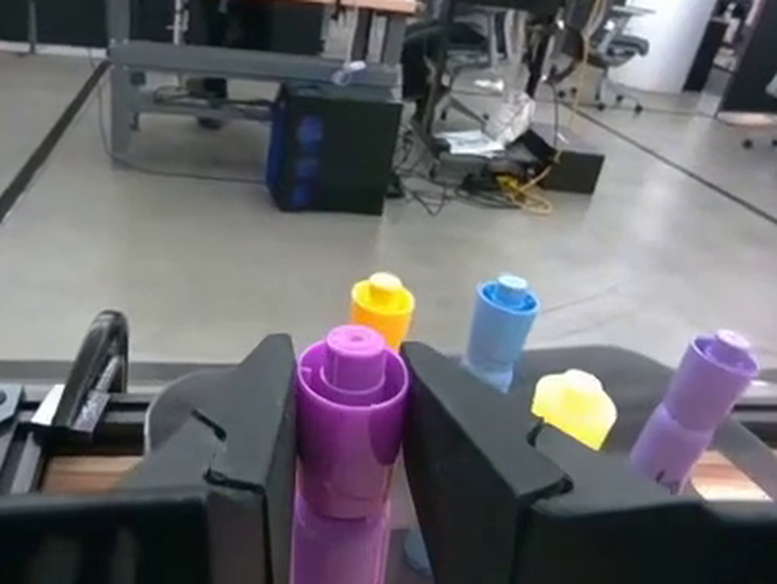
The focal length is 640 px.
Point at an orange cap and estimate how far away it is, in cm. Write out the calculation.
Location: (381, 308)
Edges: (354, 288), (412, 322)
Size in pixels = √((412 - 354)² + (322 - 288)²) = 67 px
Actual size ≈ 2.0 cm
Distance from the camera = focal length × actual size / size in pixels = 640 × 2.0 / 67 = 19.1 cm
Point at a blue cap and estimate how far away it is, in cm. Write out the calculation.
Location: (505, 298)
Edges: (472, 319), (525, 339)
Size in pixels = √((525 - 472)² + (339 - 319)²) = 57 px
Actual size ≈ 1.7 cm
Distance from the camera = focal length × actual size / size in pixels = 640 × 1.7 / 57 = 19.1 cm
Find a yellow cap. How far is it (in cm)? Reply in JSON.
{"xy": [572, 407], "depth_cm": 15.1}
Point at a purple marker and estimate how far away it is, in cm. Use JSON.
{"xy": [350, 427], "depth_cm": 9.3}
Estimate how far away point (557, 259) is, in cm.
253.9
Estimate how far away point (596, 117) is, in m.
4.77
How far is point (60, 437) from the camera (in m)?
0.26
